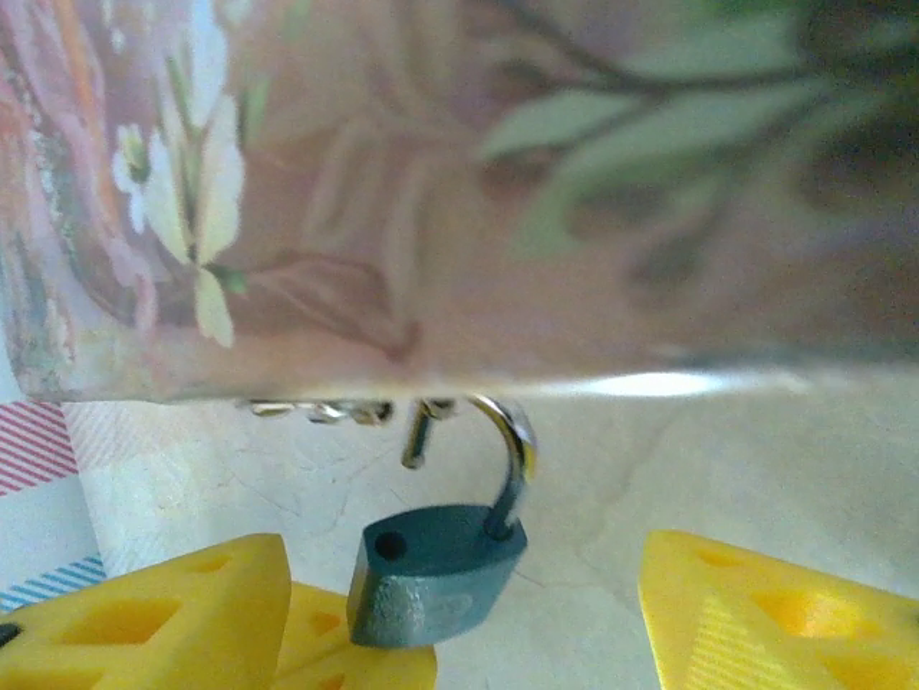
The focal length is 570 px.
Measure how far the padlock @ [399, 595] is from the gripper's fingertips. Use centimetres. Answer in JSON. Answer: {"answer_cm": 1.2}
